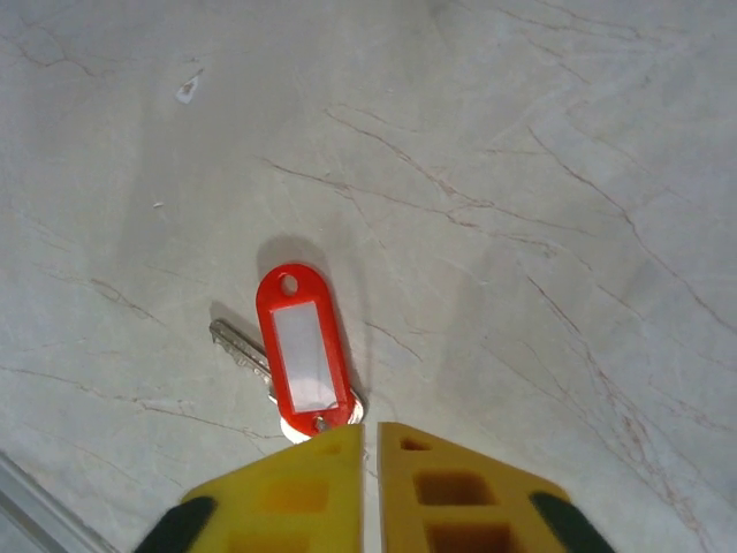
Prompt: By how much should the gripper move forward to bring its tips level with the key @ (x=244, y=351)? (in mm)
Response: 43 millimeters

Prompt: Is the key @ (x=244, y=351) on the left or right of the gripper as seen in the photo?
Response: left

